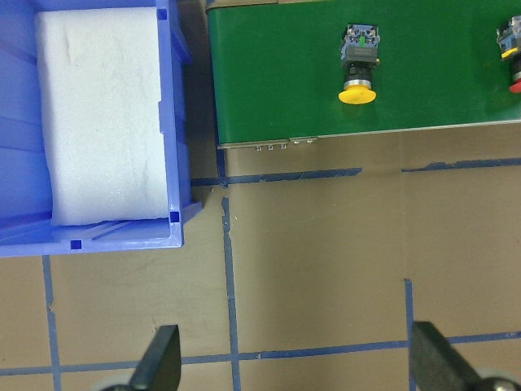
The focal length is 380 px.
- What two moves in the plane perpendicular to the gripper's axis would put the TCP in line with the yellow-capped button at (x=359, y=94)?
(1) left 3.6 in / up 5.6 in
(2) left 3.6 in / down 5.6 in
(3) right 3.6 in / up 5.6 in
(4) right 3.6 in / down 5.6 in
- (3) right 3.6 in / up 5.6 in
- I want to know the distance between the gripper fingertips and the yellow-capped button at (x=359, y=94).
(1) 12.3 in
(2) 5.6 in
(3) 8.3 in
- (1) 12.3 in
